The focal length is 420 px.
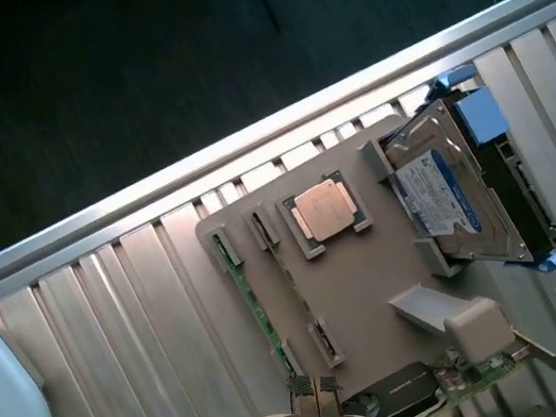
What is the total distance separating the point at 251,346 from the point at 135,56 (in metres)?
1.14

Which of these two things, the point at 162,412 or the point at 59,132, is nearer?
the point at 162,412

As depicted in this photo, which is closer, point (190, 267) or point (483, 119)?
point (483, 119)

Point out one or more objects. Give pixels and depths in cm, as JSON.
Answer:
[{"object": "ram", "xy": [254, 305], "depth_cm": 33.9}, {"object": "hard drive", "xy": [455, 190], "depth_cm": 25.4}, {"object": "grey holder", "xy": [364, 285], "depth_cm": 35.8}]

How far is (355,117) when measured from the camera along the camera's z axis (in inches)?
14.97

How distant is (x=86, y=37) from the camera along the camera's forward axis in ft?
4.19

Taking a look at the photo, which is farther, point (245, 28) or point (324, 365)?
point (245, 28)

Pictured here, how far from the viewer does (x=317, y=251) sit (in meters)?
0.35

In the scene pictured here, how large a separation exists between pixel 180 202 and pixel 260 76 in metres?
0.96

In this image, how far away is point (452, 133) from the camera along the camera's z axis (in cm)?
22.7

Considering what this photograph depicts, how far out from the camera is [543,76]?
1.262ft

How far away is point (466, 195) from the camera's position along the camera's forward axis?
0.24 m

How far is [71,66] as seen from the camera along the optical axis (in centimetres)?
126.7

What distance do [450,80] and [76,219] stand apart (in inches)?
12.54

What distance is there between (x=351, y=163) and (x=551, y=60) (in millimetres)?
217

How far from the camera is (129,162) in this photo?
1.23 metres

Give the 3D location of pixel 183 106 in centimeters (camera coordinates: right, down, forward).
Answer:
(-27.5, -29.6, 124.6)

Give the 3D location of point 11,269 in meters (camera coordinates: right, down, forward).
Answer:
(-0.234, 0.054, 0.371)
